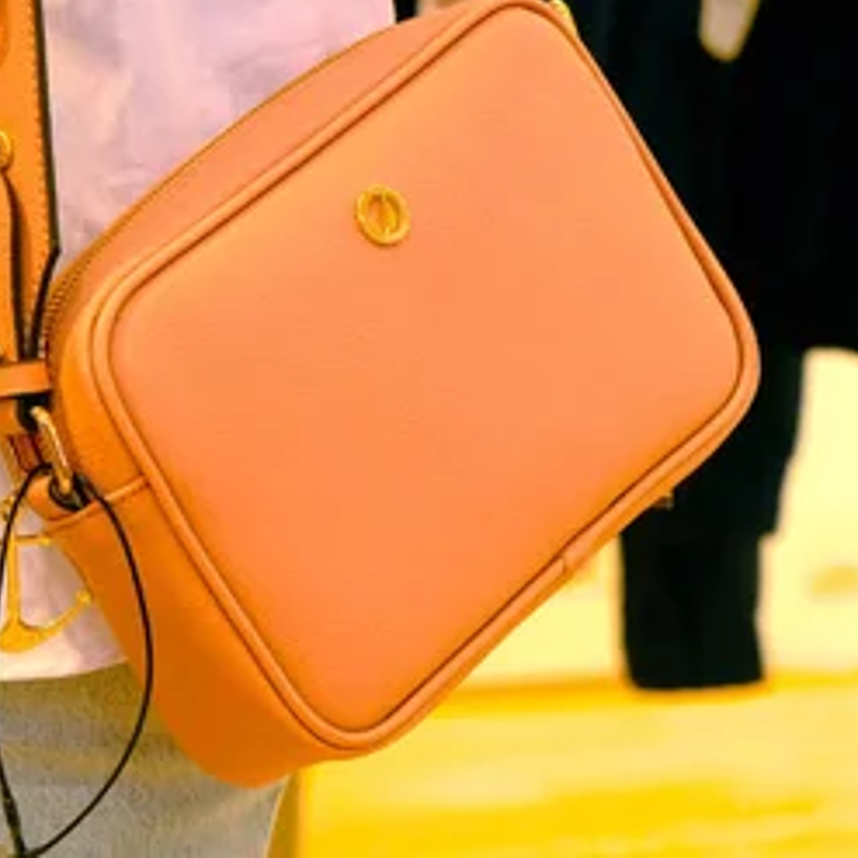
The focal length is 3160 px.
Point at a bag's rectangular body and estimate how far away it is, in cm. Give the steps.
Location: (383, 383)
Endpoints: (161, 710), (599, 78)
Size in the image = √((599 - 161)² + (710 - 78)²) = 769 px
Actual size ≈ 21.7 cm
Depth = focal length · actual size / size in the image = 3160 · 21.7 / 769 = 89.2 cm
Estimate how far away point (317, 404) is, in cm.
87.7
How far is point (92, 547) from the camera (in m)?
0.852
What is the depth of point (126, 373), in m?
0.846
